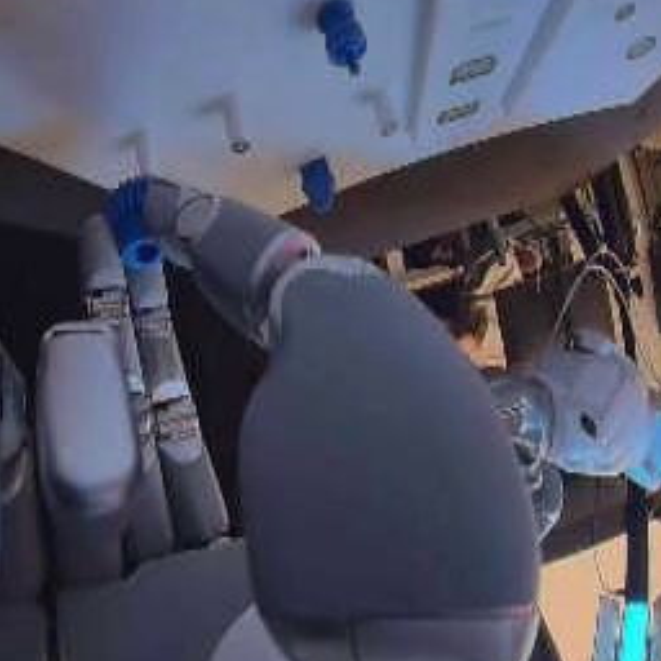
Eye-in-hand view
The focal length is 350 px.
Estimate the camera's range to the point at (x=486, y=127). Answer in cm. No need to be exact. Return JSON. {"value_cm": 23}
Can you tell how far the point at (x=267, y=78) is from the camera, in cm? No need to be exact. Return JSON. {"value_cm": 13}
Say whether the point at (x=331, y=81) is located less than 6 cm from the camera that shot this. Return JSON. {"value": false}
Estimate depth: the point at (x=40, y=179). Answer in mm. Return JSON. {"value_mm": 124}
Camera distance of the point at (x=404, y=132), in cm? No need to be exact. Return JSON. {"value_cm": 21}
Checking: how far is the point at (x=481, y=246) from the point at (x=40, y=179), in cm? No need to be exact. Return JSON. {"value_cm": 148}
